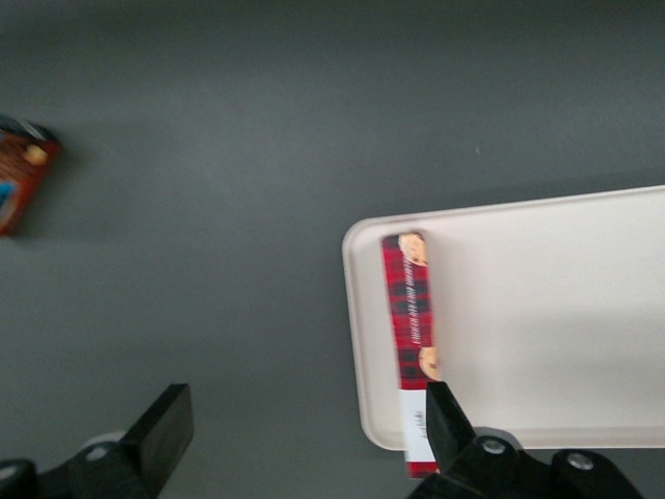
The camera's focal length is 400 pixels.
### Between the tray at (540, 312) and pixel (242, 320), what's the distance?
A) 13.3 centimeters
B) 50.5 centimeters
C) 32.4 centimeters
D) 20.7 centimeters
C

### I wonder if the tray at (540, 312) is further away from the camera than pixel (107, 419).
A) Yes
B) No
B

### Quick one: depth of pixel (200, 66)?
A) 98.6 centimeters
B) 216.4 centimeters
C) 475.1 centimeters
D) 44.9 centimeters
D

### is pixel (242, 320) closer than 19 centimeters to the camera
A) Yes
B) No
B

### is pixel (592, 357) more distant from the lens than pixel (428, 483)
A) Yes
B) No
A

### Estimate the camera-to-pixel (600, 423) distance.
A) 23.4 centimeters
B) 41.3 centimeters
B

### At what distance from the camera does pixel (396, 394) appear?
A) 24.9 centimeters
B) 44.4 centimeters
B

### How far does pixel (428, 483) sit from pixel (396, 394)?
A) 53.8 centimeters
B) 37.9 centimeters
B

